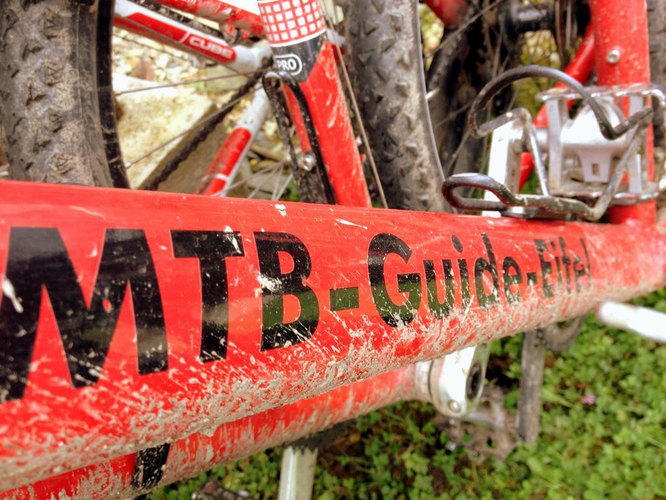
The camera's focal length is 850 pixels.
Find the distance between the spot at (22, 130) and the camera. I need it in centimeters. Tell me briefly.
About 50 centimetres.
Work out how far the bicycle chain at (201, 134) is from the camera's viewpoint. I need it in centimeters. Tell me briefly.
Looks like 80 centimetres.
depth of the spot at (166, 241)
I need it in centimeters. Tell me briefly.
37 centimetres or so.
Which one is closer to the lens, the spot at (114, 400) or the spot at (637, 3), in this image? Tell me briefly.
The spot at (114, 400), by the look of it.
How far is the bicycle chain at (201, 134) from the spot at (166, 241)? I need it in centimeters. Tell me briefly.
Roughly 45 centimetres in a straight line.
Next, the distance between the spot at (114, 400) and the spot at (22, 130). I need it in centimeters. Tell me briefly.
Roughly 22 centimetres in a straight line.
